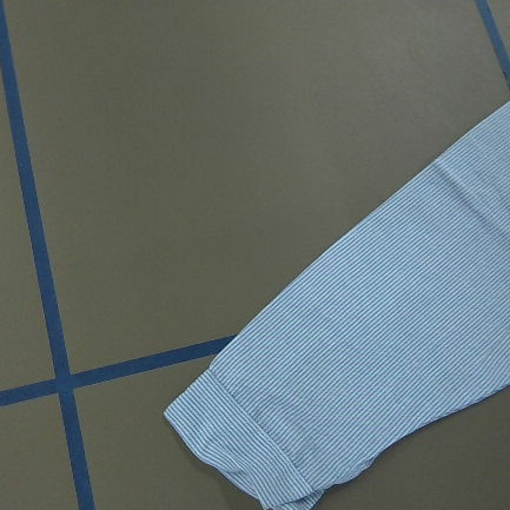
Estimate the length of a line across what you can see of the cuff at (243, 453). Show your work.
Real size ≈ 3.8 cm
Edge pixels: (223, 472), (265, 433)
Size in the image = √((265 − 223)² + (472 − 433)²) = 57 px
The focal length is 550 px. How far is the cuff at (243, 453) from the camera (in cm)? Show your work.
Distance = focal length × real size ÷ size in the image = 550 × 3.8 ÷ 57 = 36.7 cm
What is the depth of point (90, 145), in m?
0.411
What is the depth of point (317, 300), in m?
0.397
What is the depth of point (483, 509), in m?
0.377
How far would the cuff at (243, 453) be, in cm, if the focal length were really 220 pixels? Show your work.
Distance = focal length × real size ÷ size in the image = 220 × 3.8 ÷ 57 = 14.7 cm
